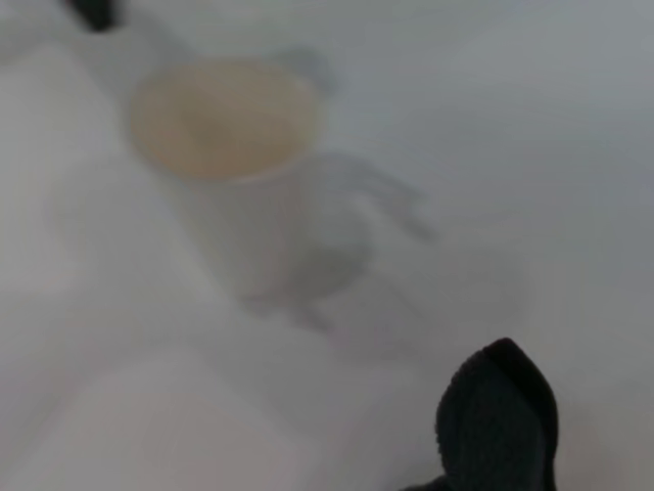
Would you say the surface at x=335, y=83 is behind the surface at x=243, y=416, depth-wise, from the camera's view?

Yep.

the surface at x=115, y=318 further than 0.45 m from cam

Nope.

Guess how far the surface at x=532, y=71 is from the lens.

0.398 m.

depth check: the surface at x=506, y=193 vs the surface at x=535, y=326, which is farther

The surface at x=506, y=193.

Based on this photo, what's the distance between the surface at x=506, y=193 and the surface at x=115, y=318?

0.204 m.

